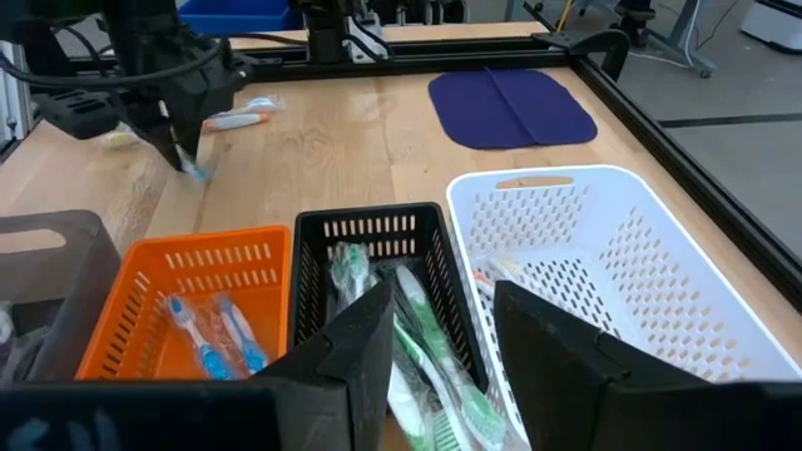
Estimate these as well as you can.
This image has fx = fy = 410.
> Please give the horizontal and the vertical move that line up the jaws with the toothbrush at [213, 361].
128 mm to the left; 110 mm down.
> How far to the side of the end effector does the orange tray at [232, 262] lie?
139 mm to the left.
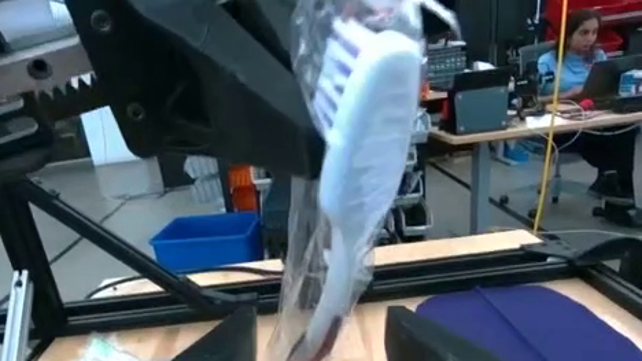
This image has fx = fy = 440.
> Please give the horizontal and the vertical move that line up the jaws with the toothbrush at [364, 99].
2 mm to the right; 53 mm up.
